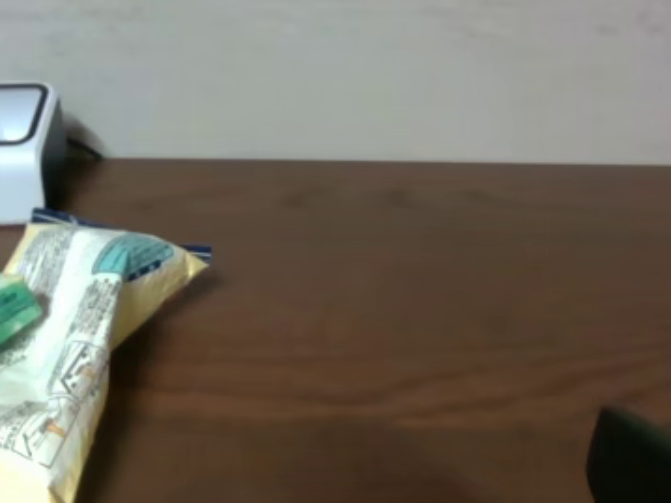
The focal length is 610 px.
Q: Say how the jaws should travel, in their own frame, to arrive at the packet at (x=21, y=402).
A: left by 4.4 in, down by 4.0 in and forward by 5.7 in
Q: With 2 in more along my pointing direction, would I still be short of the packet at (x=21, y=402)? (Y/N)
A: Y
